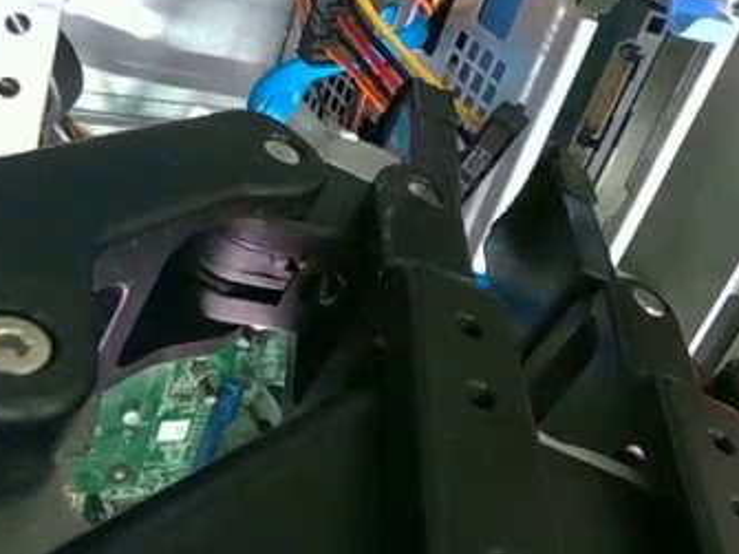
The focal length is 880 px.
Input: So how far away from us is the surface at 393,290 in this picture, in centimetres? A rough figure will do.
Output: 10 centimetres
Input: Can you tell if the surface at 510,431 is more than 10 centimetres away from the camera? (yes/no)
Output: No
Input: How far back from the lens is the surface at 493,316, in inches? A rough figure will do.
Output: 4 inches
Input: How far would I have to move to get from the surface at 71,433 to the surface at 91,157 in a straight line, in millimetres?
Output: 34 millimetres
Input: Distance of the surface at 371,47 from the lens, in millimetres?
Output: 181 millimetres
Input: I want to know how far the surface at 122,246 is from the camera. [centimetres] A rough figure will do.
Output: 9 centimetres
